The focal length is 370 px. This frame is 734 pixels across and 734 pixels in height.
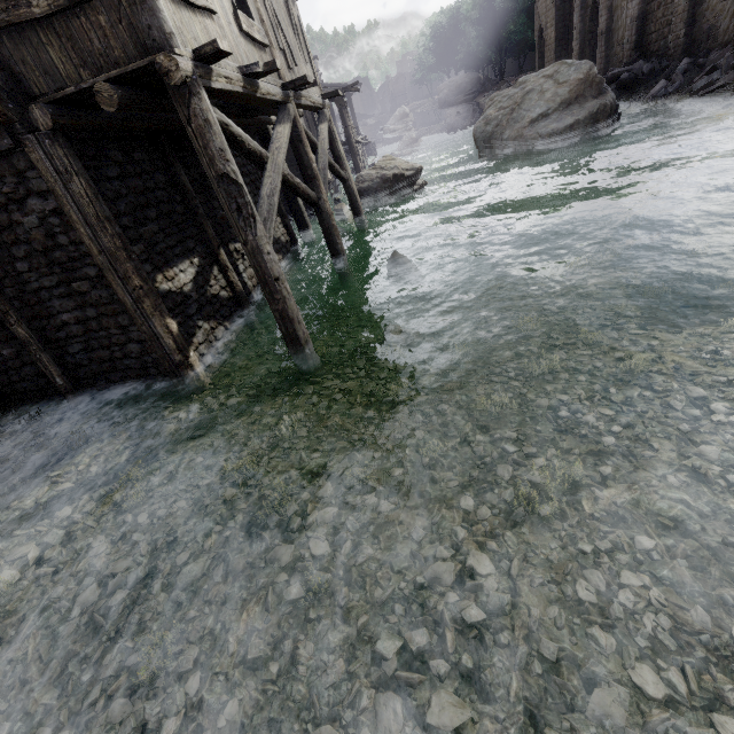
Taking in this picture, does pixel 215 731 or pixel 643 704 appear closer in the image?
pixel 643 704

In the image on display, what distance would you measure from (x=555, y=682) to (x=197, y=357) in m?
6.91

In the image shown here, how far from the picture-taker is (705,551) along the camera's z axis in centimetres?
297

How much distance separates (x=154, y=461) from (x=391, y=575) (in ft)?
13.3

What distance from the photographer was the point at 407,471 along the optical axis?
435 centimetres

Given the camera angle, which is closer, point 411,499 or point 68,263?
point 411,499

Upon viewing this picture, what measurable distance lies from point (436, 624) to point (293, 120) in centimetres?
1006

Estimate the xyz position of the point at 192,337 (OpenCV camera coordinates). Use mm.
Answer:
(-3366, -563, 7062)

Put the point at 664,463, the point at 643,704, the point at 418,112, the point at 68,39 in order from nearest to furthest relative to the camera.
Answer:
the point at 643,704 → the point at 664,463 → the point at 68,39 → the point at 418,112

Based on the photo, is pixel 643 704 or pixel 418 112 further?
pixel 418 112

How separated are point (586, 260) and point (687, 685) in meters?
7.52

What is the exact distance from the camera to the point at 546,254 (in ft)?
28.7

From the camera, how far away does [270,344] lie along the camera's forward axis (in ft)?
26.6

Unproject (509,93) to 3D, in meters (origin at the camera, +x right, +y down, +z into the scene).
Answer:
(8.08, -15.48, 20.77)

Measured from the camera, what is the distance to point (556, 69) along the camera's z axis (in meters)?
18.0

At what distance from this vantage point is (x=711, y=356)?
4707 mm

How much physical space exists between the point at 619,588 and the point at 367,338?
211 inches

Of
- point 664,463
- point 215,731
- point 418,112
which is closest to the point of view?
point 215,731

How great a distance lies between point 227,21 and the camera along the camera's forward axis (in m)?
6.26

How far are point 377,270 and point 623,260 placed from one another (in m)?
5.93

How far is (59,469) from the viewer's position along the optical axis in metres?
5.74

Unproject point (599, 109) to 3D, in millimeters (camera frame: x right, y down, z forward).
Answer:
(10372, -11499, 16391)

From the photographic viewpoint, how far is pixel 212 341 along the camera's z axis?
7.66 meters
